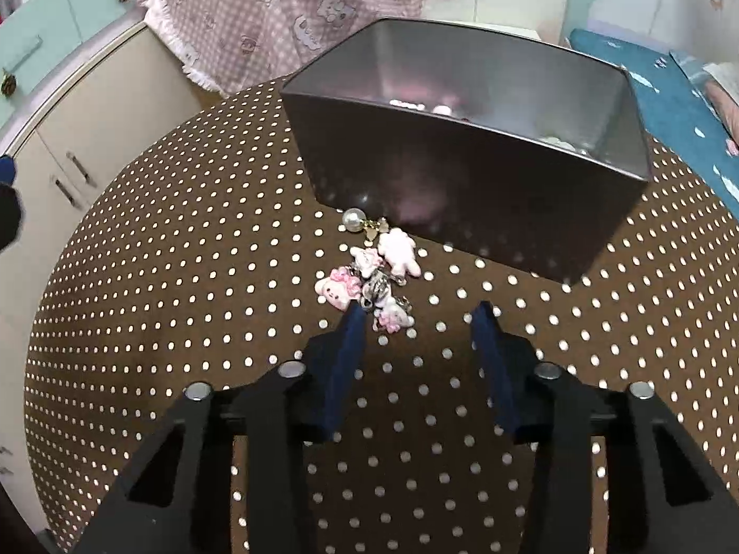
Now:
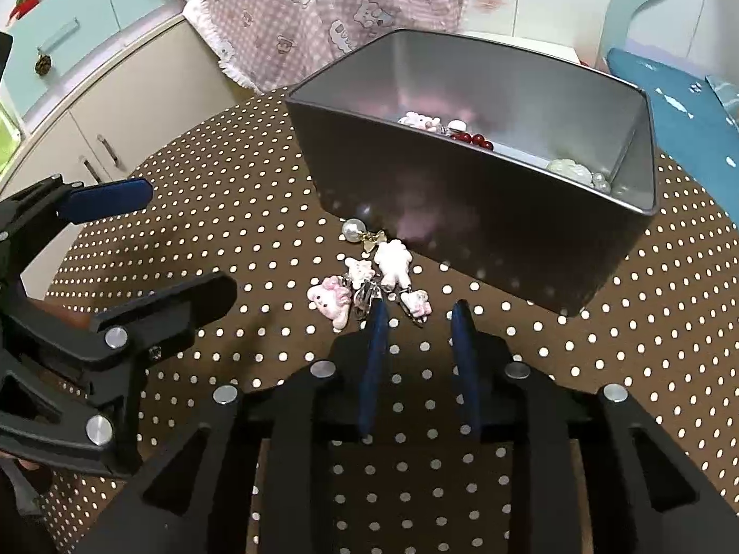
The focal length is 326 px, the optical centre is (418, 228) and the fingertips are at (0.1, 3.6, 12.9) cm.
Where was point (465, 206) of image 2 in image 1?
[464, 186]
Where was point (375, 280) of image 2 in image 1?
[381, 269]
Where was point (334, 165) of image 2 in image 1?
[331, 154]
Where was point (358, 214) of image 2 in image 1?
[357, 203]
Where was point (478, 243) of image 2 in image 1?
[479, 221]
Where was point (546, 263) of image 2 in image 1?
[547, 235]
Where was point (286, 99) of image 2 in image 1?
[280, 91]
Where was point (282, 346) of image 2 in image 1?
[296, 345]
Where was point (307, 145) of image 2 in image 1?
[302, 136]
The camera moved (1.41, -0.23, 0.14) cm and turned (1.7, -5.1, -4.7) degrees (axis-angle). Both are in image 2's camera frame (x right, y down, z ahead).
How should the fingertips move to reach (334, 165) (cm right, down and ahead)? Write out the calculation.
Same point in image 1: (331, 154)
Lens distortion: small
Corrected for the turn = (331, 154) rotated by (-1.7, 5.1, 4.7) degrees = (368, 160)
Shift in x = 368 − 334 = 34 px
Pixels from centre = 368 − 418 = -50 px
Depth = (focal length × move right − pixels from centre × move ahead) ÷ shift = (326 × 1.41 − (-50) × 0.14) ÷ 34 = (459.66 − (-7)) ÷ 34 = 466.66 ÷ 34 = 13.7 cm
Right of the camera = (x − centre x) × depth ÷ focal length = (334 − 418) × 13.7 ÷ 326 = -3.5 cm
Down from the camera = (y − centre y) × depth ÷ focal length = (165 − 228) × 13.7 ÷ 326 = -2.6 cm
Offset = (right, down, depth) − fingertips = (-3.5, -2.6, 13.7) − (0.1, 3.6, 12.9) = (-3.6, -6.2, 0.8) cm
Would closing now pinch that exact spot? no
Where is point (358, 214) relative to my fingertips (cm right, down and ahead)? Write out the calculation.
Same point in image 1: (357, 203)
Lens distortion: small
Corrected for the turn = (357, 203) rotated by (-1.7, 5.1, 4.7) degrees = (388, 209)
Shift in x = 388 − 358 = 30 px
Pixels from centre = 388 − 418 = -30 px
Depth = (focal length × move right − pixels from centre × move ahead) ÷ shift = (326 × 1.41 − (-30) × 0.14) ÷ 30 = (459.66 − (-4.2)) ÷ 30 = 463.86 ÷ 30 = 15.5 cm
Right of the camera = (x − centre x) × depth ÷ focal length = (358 − 418) × 15.5 ÷ 326 = -2.9 cm
Down from the camera = (y − centre y) × depth ÷ focal length = (214 − 228) × 15.5 ÷ 326 = -0.7 cm
Offset = (right, down, depth) − fingertips = (-2.9, -0.7, 15.5) − (0.1, 3.6, 12.9) = (-3.0, -4.3, 2.6) cm
Would closing now pinch that exact spot? no
